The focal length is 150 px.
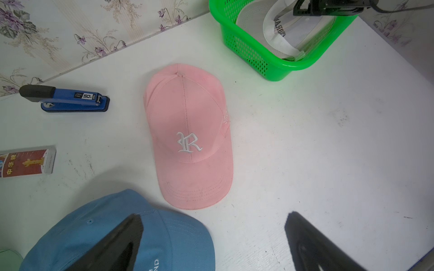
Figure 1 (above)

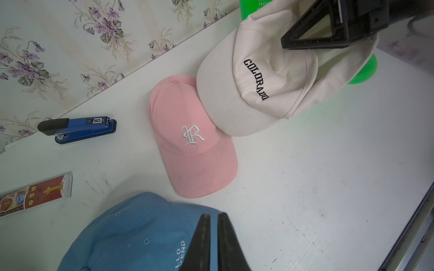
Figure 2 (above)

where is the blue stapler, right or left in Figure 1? left
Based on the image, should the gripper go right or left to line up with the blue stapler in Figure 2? left
